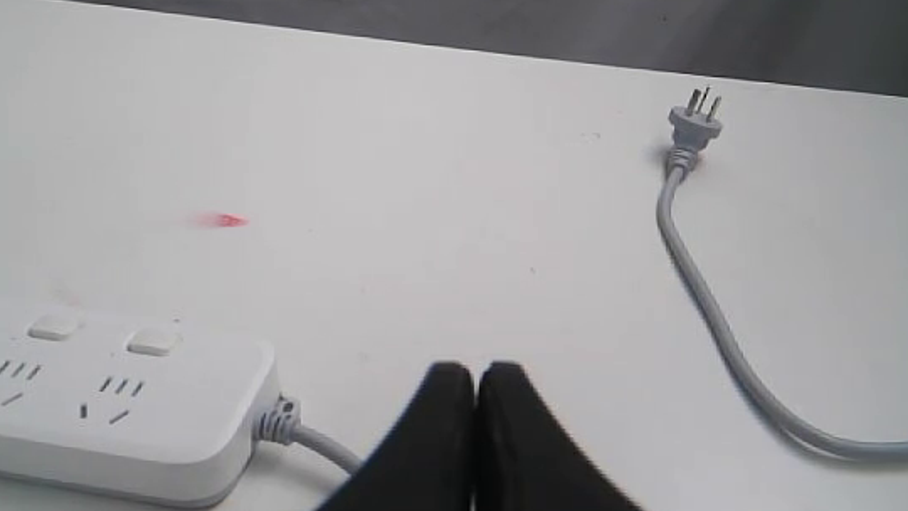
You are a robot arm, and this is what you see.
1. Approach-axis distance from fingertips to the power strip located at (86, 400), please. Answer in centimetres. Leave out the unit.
16.2
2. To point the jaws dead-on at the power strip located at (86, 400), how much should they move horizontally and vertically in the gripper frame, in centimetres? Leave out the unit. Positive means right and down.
-13.6, 8.8
